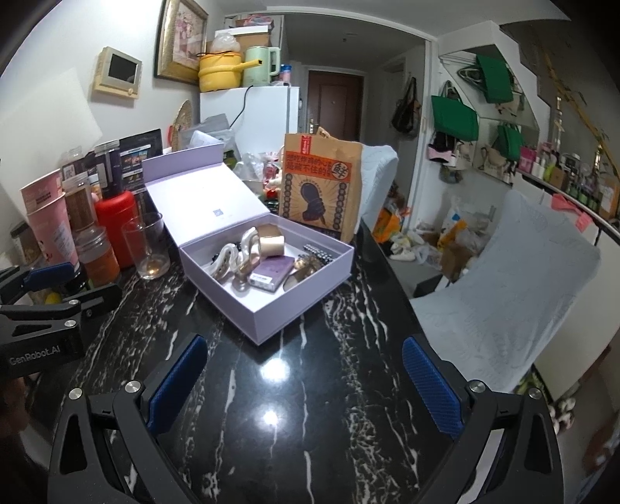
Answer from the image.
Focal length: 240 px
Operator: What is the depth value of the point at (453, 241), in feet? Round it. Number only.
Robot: 6
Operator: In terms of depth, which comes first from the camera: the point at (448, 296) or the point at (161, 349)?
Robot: point at (161, 349)
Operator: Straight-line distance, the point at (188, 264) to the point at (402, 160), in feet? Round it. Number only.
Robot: 8
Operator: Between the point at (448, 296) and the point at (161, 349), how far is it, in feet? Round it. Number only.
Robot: 3
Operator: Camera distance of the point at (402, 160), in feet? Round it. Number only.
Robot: 7
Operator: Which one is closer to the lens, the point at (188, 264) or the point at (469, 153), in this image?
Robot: point at (188, 264)
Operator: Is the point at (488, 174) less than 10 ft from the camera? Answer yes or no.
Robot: Yes
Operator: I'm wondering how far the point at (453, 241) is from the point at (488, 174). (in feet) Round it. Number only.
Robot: 3
